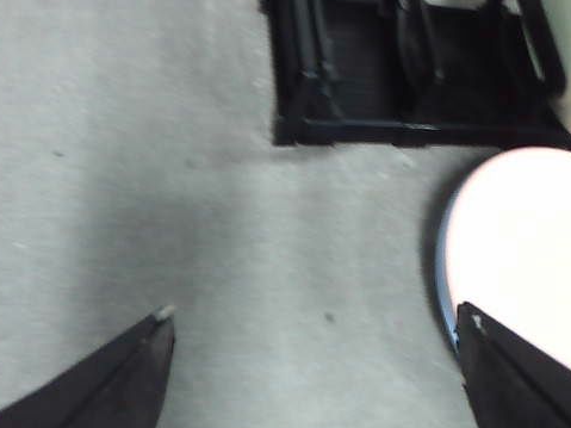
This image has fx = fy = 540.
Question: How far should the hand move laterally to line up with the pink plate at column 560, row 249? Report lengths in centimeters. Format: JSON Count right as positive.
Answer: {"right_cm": 17.0}

